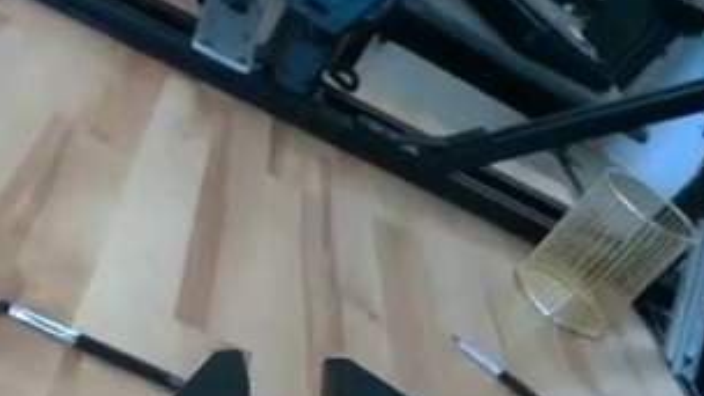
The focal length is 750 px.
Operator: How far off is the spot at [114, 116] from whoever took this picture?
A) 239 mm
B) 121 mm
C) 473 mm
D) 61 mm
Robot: C) 473 mm
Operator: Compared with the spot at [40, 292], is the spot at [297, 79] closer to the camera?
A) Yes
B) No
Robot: B) No
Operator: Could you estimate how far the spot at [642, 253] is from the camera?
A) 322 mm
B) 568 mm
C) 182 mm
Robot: B) 568 mm
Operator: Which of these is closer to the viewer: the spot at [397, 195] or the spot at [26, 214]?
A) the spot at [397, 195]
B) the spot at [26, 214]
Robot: B) the spot at [26, 214]
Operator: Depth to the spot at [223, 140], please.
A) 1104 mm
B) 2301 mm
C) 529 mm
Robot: C) 529 mm
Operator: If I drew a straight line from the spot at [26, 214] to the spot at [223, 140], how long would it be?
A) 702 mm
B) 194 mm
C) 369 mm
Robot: B) 194 mm
